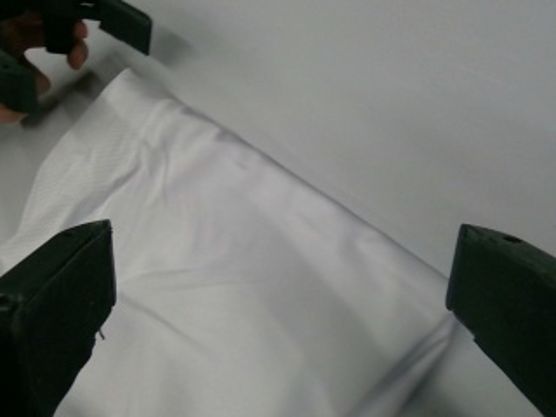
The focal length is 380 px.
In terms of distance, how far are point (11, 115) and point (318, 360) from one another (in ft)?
0.867

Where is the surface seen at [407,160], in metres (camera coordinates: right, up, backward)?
(0.056, 0.021, -0.170)

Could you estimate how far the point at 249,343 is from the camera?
152 mm

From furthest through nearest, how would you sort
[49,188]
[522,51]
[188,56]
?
[188,56] → [49,188] → [522,51]

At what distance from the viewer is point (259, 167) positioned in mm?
190

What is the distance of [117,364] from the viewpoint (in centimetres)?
16.4

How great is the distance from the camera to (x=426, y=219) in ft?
0.509

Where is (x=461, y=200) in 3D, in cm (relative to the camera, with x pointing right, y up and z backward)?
(7.1, 0.3, -15.4)

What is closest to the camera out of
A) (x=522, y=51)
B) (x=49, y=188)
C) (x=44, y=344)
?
(x=44, y=344)

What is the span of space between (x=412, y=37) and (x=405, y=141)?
6.6 centimetres

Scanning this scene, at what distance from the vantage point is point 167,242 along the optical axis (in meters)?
0.187

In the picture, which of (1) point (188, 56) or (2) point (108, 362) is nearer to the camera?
(2) point (108, 362)

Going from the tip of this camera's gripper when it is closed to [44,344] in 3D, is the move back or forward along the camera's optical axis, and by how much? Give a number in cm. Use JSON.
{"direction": "back", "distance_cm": 5.4}

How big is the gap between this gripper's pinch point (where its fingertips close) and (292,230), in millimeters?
57

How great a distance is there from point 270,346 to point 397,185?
0.280 feet

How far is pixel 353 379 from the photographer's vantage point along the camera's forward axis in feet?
0.443

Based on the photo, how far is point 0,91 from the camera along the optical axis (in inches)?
6.52

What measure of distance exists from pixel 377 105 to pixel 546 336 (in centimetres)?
13.9

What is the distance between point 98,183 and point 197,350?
0.347 ft

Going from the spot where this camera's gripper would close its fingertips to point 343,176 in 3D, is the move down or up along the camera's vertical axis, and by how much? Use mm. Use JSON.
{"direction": "up", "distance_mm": 21}

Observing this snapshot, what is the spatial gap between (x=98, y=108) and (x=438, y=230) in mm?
189

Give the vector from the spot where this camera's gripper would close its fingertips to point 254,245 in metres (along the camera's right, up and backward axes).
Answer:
(-0.009, -0.010, -0.059)

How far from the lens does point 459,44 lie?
0.191 meters

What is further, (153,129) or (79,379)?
(153,129)

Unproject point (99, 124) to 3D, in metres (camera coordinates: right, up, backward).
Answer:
(-0.102, 0.048, -0.207)

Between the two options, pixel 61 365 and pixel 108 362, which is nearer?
pixel 61 365

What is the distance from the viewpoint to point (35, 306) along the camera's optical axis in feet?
0.187
